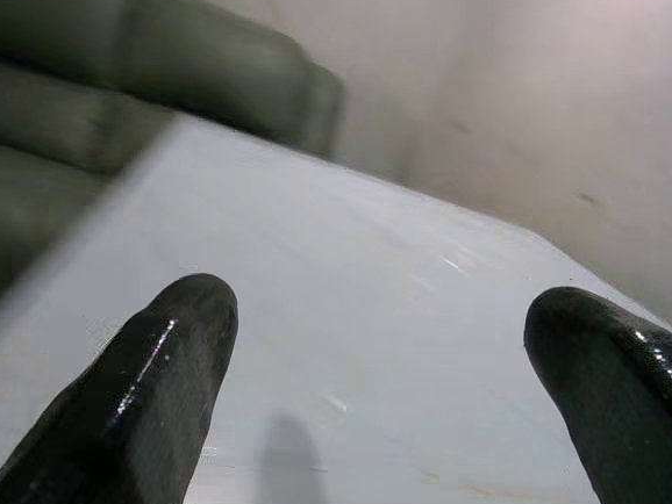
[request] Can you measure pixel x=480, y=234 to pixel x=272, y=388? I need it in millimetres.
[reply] ~626 millimetres
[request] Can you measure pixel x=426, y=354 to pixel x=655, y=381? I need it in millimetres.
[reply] ~249 millimetres
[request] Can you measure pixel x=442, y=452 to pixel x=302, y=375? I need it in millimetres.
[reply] ~78 millimetres
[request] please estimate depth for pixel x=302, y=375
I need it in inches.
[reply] The depth is 9.4 inches.
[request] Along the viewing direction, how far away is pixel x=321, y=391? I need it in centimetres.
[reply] 23.2 centimetres or so.
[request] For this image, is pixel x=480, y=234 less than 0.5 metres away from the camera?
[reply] nope
